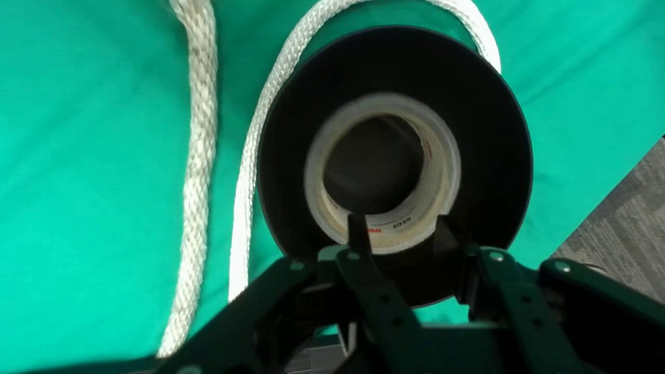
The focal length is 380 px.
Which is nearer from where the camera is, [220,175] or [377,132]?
[377,132]

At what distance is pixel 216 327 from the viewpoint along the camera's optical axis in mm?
91

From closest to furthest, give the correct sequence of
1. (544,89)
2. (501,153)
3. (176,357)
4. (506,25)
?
(176,357) → (501,153) → (506,25) → (544,89)

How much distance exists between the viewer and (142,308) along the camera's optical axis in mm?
325

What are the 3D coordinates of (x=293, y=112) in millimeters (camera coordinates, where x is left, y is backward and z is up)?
(22, -209, 42)

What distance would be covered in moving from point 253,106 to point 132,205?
12.1cm

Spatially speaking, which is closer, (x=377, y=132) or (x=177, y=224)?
(x=377, y=132)

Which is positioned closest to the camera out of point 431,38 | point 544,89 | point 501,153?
point 431,38

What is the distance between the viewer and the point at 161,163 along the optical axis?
28.6 centimetres

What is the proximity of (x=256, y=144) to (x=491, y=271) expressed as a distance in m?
0.203

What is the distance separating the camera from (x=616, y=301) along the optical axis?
4.06 inches

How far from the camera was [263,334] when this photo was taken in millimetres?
93

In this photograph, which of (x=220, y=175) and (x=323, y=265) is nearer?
(x=323, y=265)

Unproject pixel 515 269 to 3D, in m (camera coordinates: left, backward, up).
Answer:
(-0.057, -0.120, -0.025)

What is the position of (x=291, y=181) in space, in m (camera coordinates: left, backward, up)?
(0.026, -0.231, 0.005)

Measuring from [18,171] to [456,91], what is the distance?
0.996ft

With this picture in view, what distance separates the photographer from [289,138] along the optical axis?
8.61 inches

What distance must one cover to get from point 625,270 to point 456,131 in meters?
1.494

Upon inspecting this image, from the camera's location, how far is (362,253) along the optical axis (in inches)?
5.12

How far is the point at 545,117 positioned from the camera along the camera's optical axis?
32.6 centimetres

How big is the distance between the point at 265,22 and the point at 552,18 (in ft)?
0.723

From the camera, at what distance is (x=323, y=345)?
12.93 inches

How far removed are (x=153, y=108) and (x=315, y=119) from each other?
125 mm
